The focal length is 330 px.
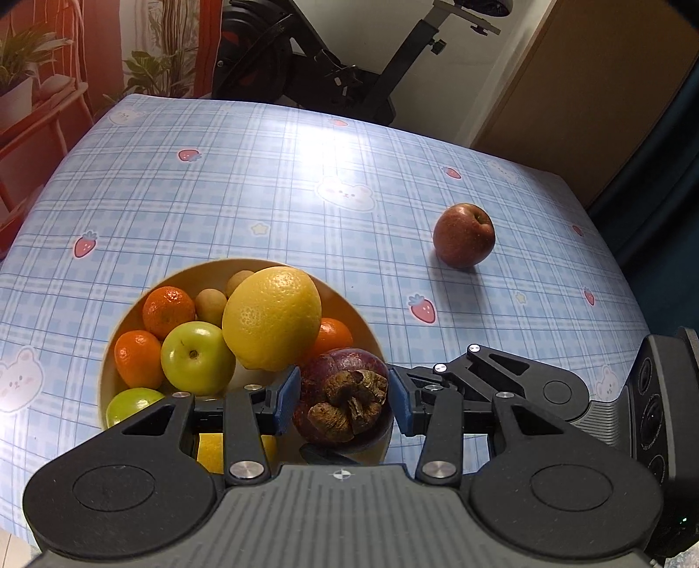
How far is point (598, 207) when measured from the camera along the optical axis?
56.9cm

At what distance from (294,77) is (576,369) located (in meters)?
1.162

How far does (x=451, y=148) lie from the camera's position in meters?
0.479

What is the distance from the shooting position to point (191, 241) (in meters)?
0.264

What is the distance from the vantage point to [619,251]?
53.8 cm

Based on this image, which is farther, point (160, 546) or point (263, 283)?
point (263, 283)

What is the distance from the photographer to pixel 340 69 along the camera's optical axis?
696 millimetres

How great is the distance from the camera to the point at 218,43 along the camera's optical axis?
0.768 meters

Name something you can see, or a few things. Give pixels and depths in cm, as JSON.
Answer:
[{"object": "blue checked tablecloth", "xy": [263, 183], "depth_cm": 32.2}, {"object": "red apple", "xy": [463, 234], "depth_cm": 28.0}, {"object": "large lemon", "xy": [271, 319], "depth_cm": 16.9}, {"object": "cream bowl", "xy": [336, 304], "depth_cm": 23.9}]

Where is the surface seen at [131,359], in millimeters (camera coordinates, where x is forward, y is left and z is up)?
(168, 128, -38)

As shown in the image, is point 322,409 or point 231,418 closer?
point 231,418

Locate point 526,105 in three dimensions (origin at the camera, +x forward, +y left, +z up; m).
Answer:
(0.500, -0.374, 0.389)

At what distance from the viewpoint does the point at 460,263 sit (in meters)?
0.303

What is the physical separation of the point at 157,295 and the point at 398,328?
0.620 ft

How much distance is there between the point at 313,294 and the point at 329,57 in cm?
78.3

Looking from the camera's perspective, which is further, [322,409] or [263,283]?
[263,283]

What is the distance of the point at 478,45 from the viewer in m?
0.830

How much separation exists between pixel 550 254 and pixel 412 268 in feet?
0.789
